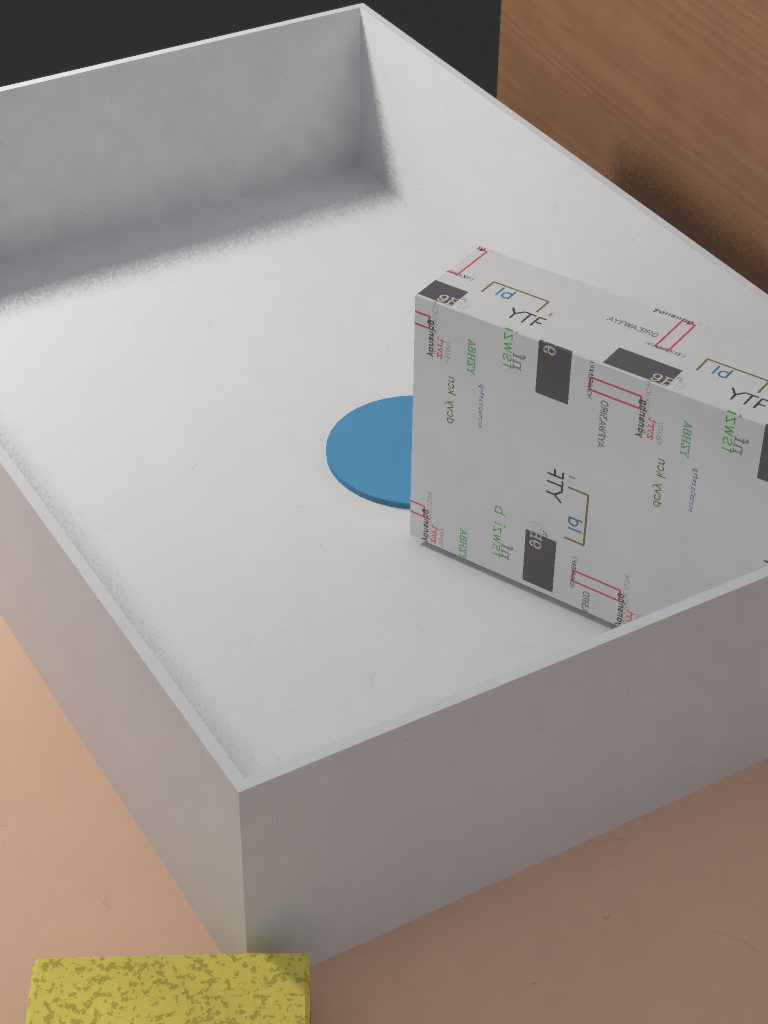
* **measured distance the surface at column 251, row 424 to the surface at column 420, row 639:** 206 mm
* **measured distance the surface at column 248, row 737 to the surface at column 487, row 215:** 447 mm
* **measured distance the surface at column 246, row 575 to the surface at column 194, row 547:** 37 mm
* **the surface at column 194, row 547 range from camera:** 1033 mm
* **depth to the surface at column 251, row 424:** 1122 mm
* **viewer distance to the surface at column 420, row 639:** 978 mm
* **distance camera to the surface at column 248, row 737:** 922 mm
